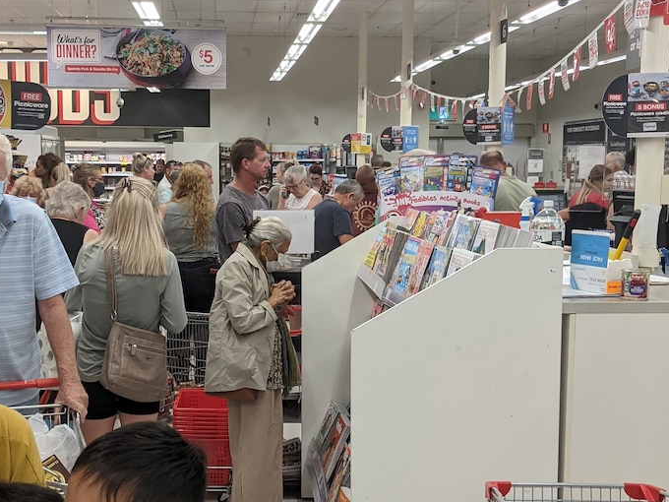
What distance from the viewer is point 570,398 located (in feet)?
8.78

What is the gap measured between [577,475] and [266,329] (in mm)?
1575

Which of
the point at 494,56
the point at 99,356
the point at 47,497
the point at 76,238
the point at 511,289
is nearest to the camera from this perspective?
the point at 47,497

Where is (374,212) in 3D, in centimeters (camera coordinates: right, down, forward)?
(41, -40, 759)

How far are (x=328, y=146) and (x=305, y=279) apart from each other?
15.0m

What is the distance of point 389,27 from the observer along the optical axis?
1855 centimetres

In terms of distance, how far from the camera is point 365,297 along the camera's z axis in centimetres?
417

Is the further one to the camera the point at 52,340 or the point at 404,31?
the point at 404,31

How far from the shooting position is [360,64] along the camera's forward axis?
56.1 ft

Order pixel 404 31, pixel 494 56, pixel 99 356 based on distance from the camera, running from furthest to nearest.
pixel 404 31, pixel 494 56, pixel 99 356

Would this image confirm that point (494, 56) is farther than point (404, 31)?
No

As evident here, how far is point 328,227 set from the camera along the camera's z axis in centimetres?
658

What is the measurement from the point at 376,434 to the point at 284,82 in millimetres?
18278

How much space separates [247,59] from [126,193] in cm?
1685

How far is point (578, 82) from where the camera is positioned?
21.4 meters

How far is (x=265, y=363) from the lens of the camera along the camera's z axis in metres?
3.56

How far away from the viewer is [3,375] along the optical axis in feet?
8.61

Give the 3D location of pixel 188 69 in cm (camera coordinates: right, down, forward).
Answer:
(-205, -254, 1015)

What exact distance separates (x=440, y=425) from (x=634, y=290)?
2.91 ft

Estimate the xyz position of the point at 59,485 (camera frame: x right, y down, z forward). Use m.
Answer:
(-0.62, 0.53, 1.64)

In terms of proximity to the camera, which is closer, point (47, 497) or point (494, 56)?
point (47, 497)

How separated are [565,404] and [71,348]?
6.08ft

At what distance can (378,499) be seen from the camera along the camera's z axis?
8.81 ft
